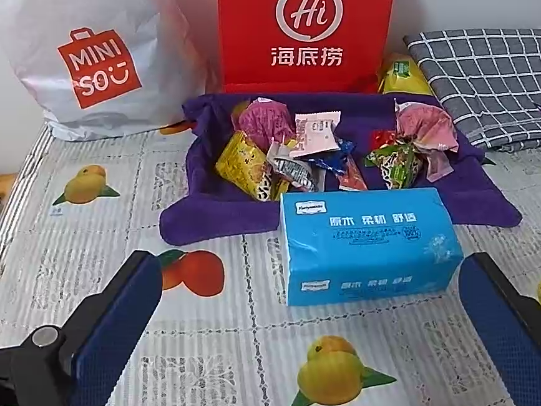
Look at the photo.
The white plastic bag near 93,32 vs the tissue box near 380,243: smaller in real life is the tissue box.
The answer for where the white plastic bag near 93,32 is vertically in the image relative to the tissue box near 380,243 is up.
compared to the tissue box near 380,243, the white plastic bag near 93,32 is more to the left in this shot.
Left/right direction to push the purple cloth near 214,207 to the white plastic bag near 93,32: left.
